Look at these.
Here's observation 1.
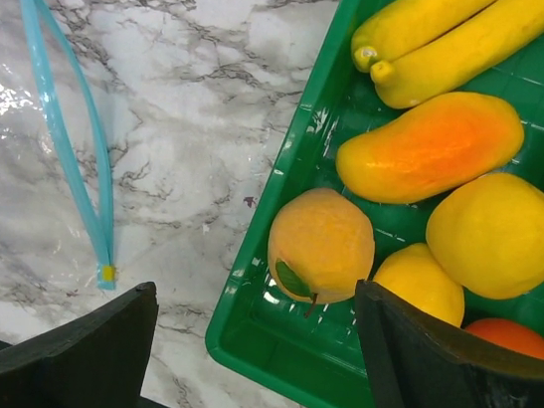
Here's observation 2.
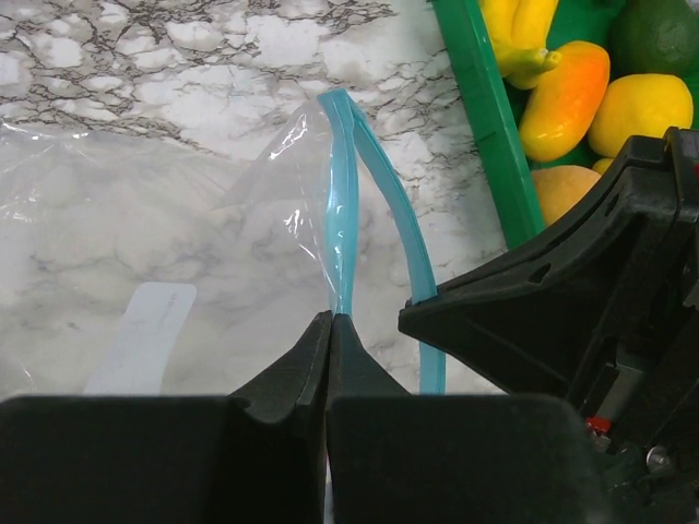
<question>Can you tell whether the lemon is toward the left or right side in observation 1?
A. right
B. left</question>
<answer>A</answer>
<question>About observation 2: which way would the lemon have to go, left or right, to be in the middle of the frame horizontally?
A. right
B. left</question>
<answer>B</answer>
